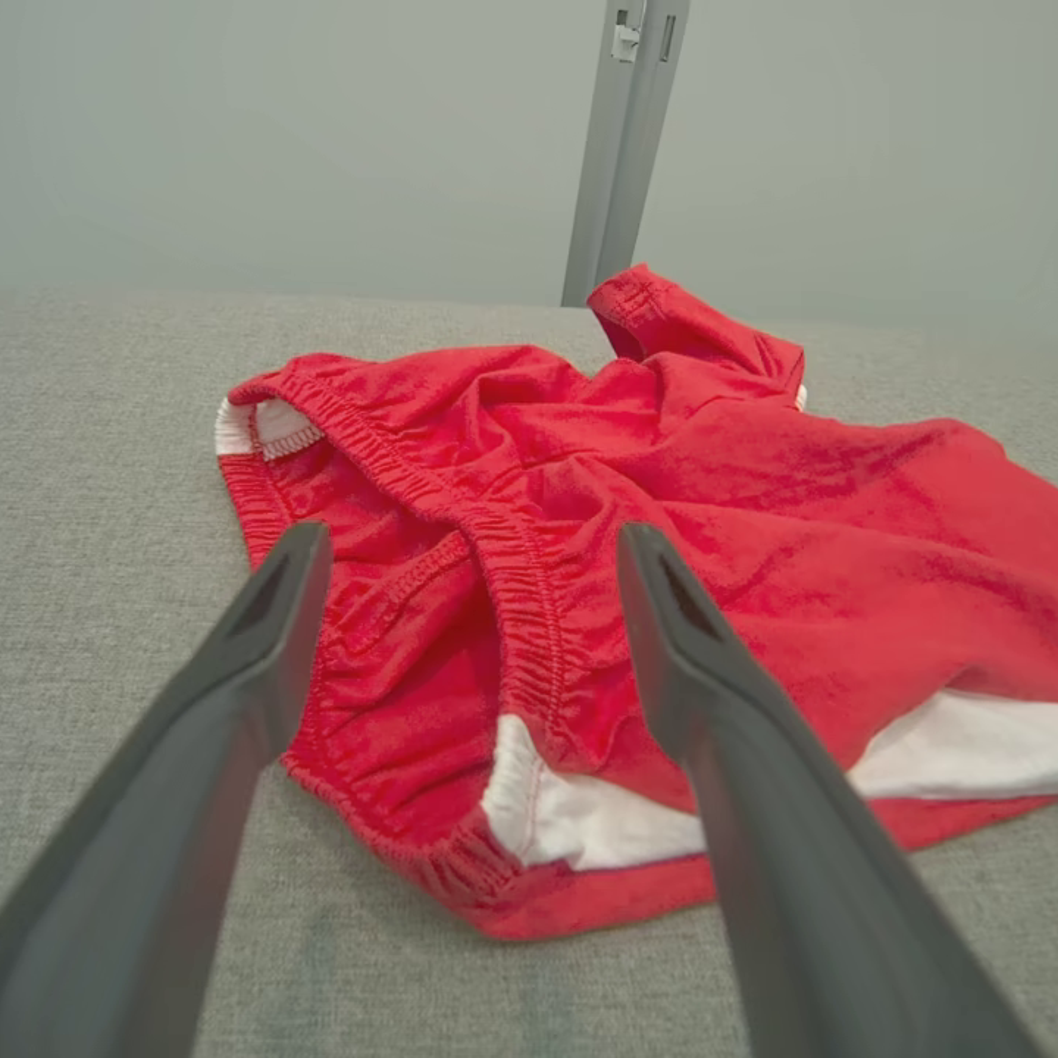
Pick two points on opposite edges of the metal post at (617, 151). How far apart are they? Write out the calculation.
True span ~ 6.3 cm
Edges: (584, 146), (654, 157)
Span in the image = sqrt((654 - 584)**2 + (157 - 146)**2) = 71 px
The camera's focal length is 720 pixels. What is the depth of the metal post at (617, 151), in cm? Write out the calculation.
Depth = focal length * true span / span in the image = 720 * 6.3 / 71 = 63.9 cm
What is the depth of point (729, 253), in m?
0.682
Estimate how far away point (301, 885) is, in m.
0.155
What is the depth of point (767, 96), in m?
0.605
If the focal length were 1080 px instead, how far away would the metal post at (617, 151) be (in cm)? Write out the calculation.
Depth = focal length * true span / span in the image = 1080 * 6.3 / 71 = 95.8 cm
